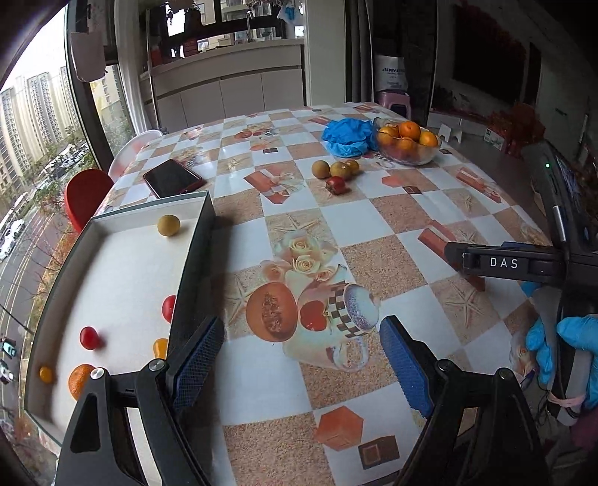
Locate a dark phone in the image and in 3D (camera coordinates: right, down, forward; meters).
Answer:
[172,178], at (-0.216, -0.128, 0.327)

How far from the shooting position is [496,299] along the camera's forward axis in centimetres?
16.8

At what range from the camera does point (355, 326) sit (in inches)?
6.64

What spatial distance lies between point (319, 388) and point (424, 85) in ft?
8.485

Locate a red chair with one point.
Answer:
(84, 196)

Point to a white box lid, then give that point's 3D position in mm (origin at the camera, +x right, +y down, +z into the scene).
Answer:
(123,269), at (-206, 16, 209)

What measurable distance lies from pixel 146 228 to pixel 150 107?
155.0cm

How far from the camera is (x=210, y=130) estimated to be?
20.17 inches

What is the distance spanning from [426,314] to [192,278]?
0.659 feet

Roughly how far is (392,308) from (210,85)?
169.2 centimetres

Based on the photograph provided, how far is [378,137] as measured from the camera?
32.6cm

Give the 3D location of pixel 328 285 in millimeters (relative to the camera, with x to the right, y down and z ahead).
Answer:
(23, 26, 195)

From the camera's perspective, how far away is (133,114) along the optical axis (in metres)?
1.062

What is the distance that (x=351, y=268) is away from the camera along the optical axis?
20.5 cm

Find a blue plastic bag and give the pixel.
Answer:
[346, 137]

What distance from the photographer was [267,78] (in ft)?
4.029

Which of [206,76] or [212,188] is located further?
[206,76]

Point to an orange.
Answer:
(79, 380)

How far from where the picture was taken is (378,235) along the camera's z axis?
23.0 cm

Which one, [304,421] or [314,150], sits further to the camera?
[314,150]

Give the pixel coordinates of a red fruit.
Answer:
(336, 185)

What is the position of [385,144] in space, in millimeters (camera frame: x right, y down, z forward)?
(135, -179, 323)

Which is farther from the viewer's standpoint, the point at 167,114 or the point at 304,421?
the point at 167,114
